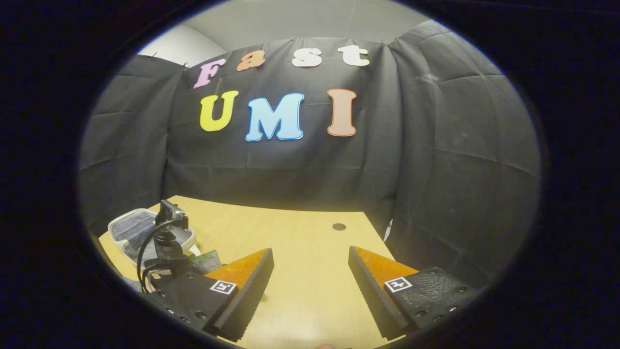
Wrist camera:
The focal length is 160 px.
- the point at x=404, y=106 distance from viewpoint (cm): 67.2
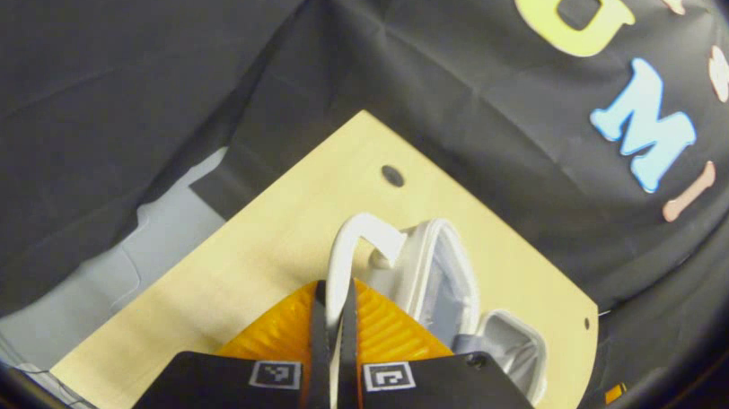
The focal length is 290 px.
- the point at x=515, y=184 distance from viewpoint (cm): 91.4
